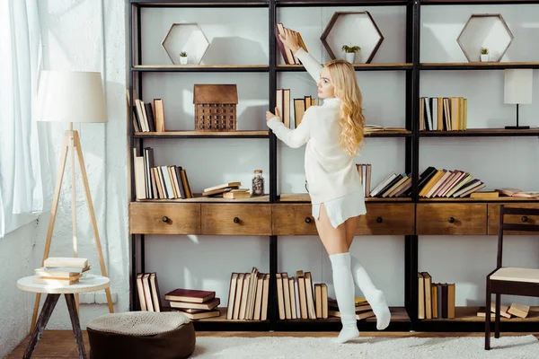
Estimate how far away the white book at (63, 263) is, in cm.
408.2
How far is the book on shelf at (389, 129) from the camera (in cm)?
493.0
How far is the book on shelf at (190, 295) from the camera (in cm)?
510.2
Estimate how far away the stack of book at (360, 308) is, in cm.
508.2
